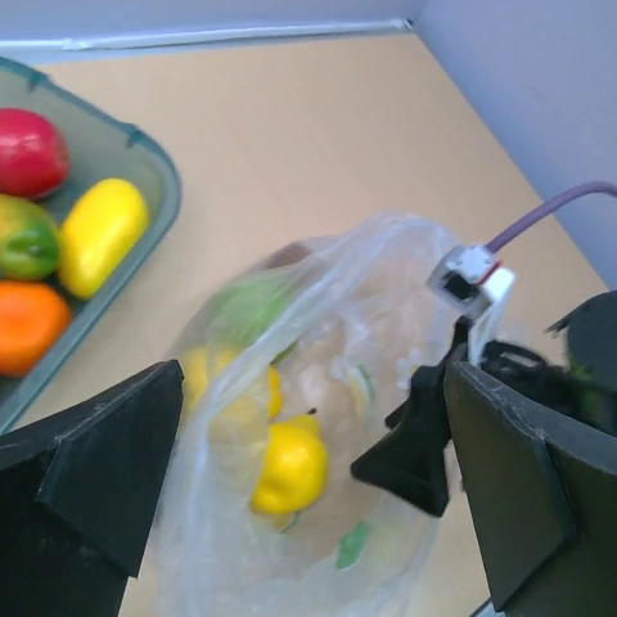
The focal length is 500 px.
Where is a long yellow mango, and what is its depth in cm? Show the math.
Location: (102, 234)
Edge pixels: (60, 279), (135, 187)
Apparent size = √((135 − 60)² + (279 − 187)²) = 119 px
Physical size ≈ 10.8 cm
Distance from the camera = focal length × physical size / apparent size = 500 × 10.8 / 119 = 45.4 cm
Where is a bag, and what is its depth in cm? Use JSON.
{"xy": [342, 323], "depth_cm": 53.9}
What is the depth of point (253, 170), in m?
0.59
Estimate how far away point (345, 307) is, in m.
0.55
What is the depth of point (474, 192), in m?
0.71
